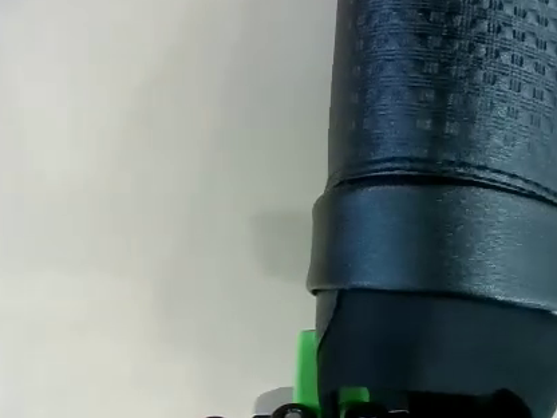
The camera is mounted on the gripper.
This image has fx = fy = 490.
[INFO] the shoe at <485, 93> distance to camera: 9 cm
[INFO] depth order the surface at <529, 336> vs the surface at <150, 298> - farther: the surface at <150, 298>
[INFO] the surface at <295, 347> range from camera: 22 cm
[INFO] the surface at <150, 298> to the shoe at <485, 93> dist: 18 cm
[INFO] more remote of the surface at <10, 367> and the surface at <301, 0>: the surface at <10, 367>
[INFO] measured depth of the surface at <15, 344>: 26 cm
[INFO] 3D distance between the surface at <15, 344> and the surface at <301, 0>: 25 cm
